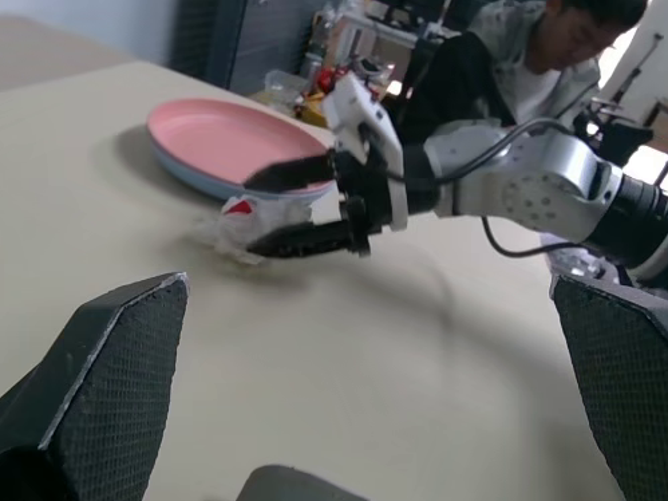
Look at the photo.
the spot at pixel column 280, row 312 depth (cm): 35.7
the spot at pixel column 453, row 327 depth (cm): 40.6
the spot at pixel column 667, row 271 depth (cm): 37.0
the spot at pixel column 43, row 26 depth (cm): 75.7
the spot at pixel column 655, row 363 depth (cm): 7.2
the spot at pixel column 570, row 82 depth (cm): 123.7
